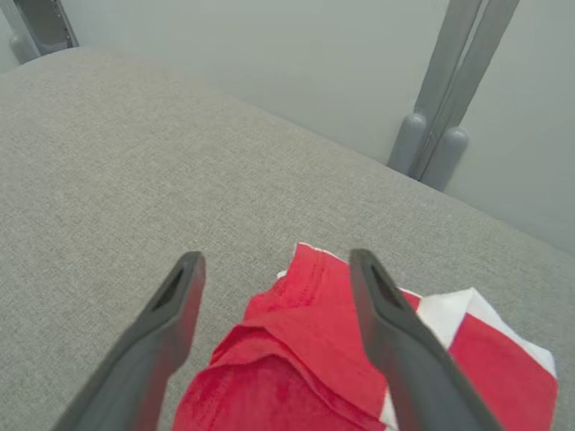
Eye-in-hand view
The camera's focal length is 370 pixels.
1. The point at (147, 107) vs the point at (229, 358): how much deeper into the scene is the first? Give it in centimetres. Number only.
23.3
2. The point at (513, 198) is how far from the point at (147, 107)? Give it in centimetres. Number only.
56.3
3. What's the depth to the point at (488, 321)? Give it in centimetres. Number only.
20.1
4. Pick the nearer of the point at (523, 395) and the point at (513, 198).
point at (523, 395)
